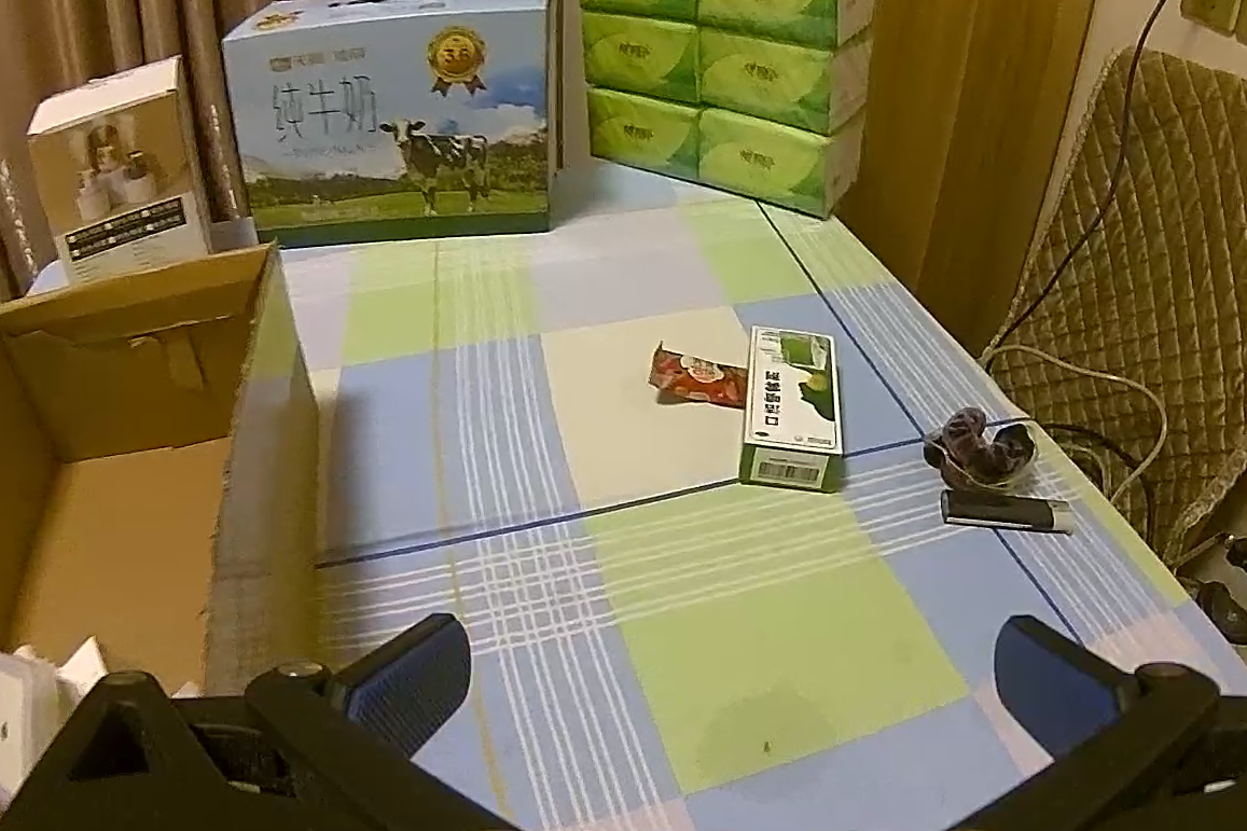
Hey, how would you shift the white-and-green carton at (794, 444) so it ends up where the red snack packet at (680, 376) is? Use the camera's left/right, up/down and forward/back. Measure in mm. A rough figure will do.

left 68 millimeters; up 42 millimeters; forward 60 millimeters

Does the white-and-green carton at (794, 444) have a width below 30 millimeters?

no

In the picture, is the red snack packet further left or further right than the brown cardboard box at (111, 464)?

right

